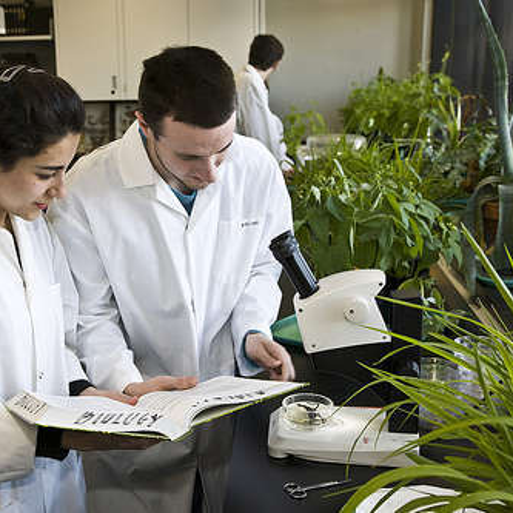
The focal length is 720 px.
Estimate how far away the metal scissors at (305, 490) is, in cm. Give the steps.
Opposite edges: (282, 485), (351, 482)
True size across the line of sight ≈ 10.6 cm
Size in the image = √((351 − 282)² + (485 − 482)²) = 69 px
Depth = focal length × true size ÷ size in the image = 720 × 10.6 ÷ 69 = 110.6 cm
